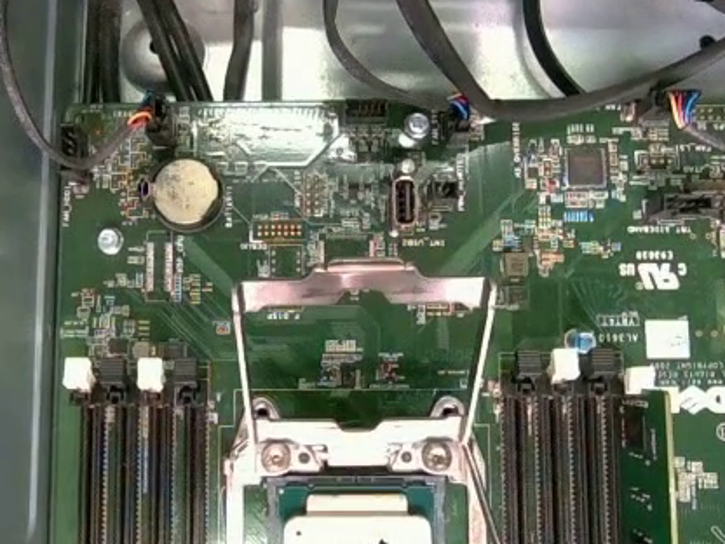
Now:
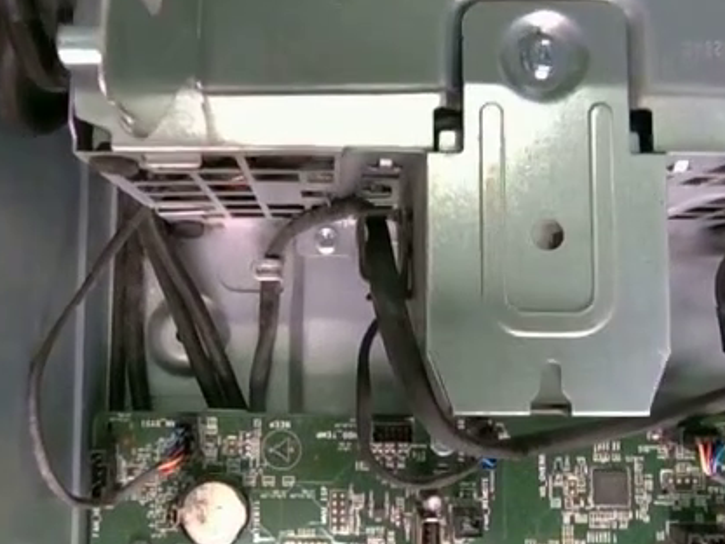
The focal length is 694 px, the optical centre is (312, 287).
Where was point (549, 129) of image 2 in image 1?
out of view
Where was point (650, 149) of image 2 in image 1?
out of view
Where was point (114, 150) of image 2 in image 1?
out of view
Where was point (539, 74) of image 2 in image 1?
out of view
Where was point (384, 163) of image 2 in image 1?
out of view
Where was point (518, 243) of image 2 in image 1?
out of view
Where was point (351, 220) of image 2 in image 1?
out of view
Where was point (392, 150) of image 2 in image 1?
out of view
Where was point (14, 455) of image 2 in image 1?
out of view
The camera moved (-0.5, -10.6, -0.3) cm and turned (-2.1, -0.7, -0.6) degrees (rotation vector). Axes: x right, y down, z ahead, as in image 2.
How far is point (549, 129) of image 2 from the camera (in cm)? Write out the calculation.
Match in image 1: out of view, so can't triangulate
Depth by eye ≈ 13.8 cm
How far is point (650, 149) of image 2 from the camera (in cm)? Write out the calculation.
Match in image 1: out of view, so can't triangulate
Depth by eye ≈ 14.1 cm
